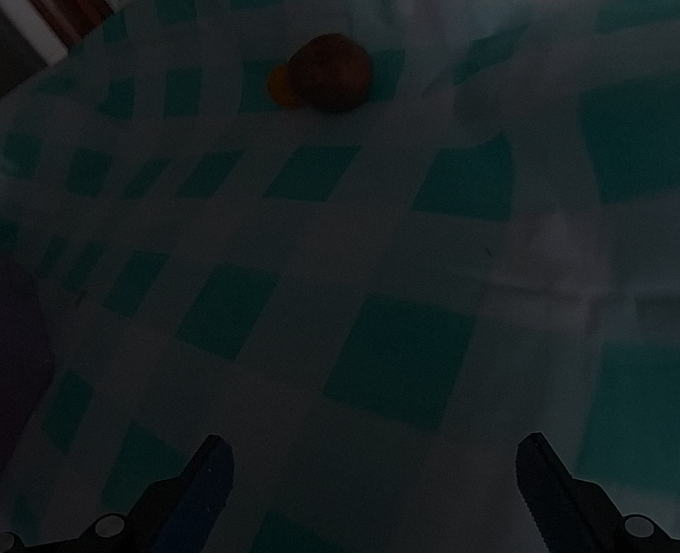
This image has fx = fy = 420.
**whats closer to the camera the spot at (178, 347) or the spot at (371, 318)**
Pretty sure it's the spot at (371, 318).

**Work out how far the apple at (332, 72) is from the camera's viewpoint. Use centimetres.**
The camera is 27.6 cm from the apple at (332, 72).

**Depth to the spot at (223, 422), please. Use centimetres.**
Approximately 19.5 cm.

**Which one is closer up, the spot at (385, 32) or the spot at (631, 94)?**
It's the spot at (631, 94).

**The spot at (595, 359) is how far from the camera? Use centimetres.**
About 14.2 cm.

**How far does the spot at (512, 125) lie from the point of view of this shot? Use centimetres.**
Depth: 21.0 cm.

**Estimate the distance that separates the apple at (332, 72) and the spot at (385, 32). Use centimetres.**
Looks like 7.8 cm.

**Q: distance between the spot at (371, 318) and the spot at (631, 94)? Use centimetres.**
Straight line: 16.0 cm.

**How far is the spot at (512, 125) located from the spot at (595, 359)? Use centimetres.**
About 13.6 cm apart.

